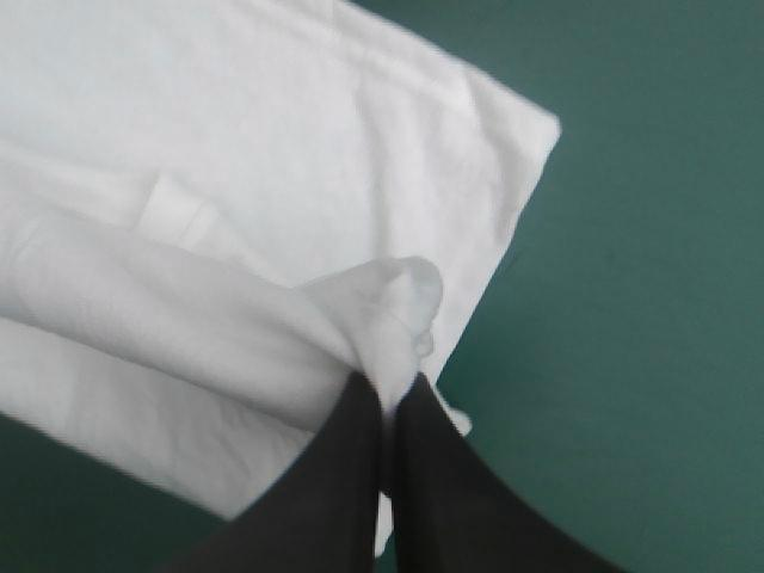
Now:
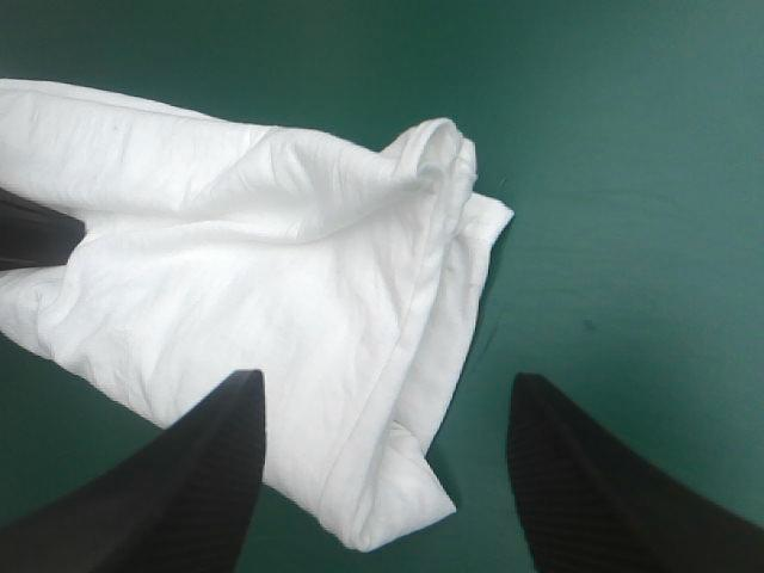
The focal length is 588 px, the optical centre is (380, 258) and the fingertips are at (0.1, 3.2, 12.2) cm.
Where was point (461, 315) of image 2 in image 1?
[494, 235]
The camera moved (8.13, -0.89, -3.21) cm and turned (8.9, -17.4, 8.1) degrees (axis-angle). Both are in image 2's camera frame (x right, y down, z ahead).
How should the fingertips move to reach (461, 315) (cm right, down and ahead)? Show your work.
Same point in image 1: (494, 235)
Lens distortion: small
With the camera's turn undone = (494, 235) rotated by (-8.9, 17.4, -8.1) degrees = (700, 298)
Shift in x = 700 - 461 = 239 px
Pixels from centre = 700 - 380 = 320 px
Depth = (focal length × move right - pixels from centre × move ahead) / shift = (588 × 8.13 - 320 × (-3.21)) / 239 = (4780.44 - (-1027.2)) / 239 = 5807.64 / 239 = 24.3 cm
Right of the camera = (x - centre x) × depth / focal length = (461 - 380) × 24.3 / 588 = 3.3 cm
Down from the camera = (y - centre y) × depth / focal length = (315 - 258) × 24.3 / 588 = 2.4 cm
From the fingertips = (right, down, depth) - fingertips = (3.3, 2.4, 24.3) - (0.1, 3.2, 12.2) = (3.2, -0.8, 12.1) cm
Between the fingers? no
